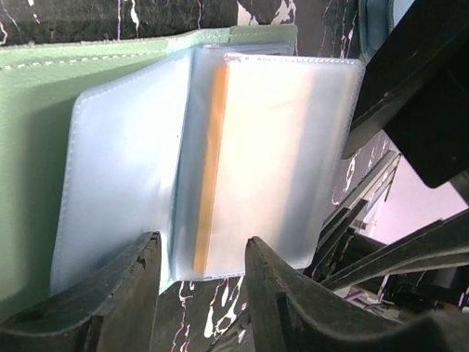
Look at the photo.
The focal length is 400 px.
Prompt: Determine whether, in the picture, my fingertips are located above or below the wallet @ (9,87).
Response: The fingertips appear below the wallet @ (9,87) in the picture.

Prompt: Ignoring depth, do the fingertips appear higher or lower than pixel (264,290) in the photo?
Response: In the photo, the fingertips appear higher than pixel (264,290).

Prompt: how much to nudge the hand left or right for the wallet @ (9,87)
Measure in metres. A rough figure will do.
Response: Just about 0.04 metres to the left.

